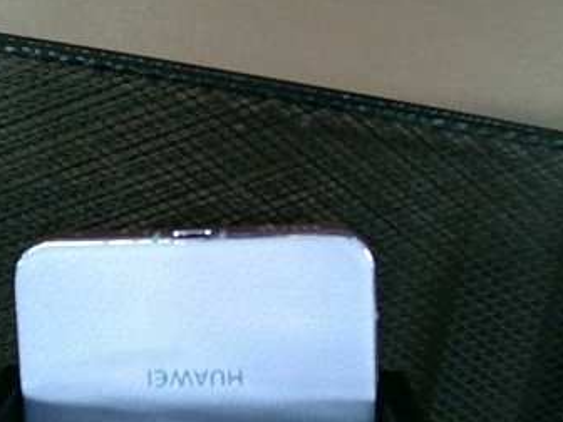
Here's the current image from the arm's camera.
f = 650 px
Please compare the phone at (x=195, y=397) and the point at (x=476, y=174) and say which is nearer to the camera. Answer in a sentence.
Measured from the camera, the closer of the phone at (x=195, y=397) and the point at (x=476, y=174) is the phone at (x=195, y=397).

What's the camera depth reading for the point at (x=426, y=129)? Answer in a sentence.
From the viewpoint of this photo, the point at (x=426, y=129) is 8.6 inches away.

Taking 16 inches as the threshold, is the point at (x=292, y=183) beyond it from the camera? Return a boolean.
False

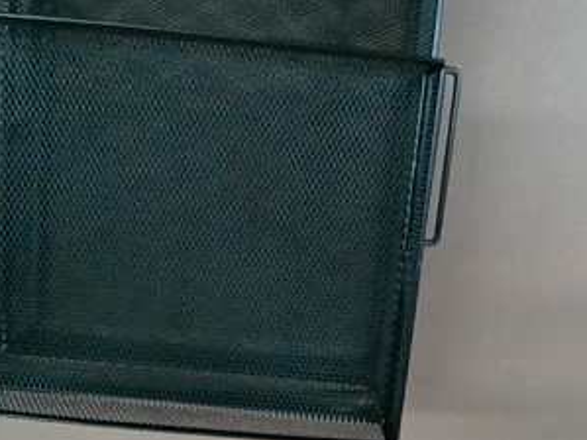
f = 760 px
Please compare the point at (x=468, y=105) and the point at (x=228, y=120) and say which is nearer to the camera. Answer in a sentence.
Measured from the camera, the closer of the point at (x=468, y=105) and the point at (x=228, y=120) is the point at (x=228, y=120).

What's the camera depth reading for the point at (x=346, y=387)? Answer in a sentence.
From the viewpoint of this photo, the point at (x=346, y=387) is 18.6 inches away.

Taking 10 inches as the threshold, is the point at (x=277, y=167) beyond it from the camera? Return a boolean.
True

